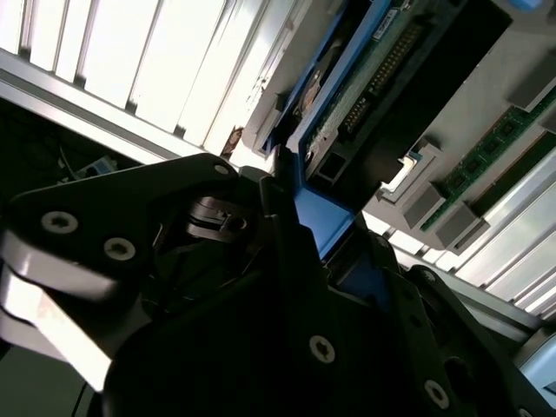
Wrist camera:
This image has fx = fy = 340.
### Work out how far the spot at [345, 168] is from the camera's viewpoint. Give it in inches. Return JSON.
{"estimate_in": 4.7}

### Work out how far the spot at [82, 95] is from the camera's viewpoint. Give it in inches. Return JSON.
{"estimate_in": 10.1}

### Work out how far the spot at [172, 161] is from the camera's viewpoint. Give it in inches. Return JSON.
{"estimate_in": 4.1}

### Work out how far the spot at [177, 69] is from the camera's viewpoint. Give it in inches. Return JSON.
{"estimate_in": 9.7}

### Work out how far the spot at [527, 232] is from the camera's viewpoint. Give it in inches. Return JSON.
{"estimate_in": 11.9}

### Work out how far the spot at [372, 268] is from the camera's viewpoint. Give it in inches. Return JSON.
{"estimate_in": 4.3}

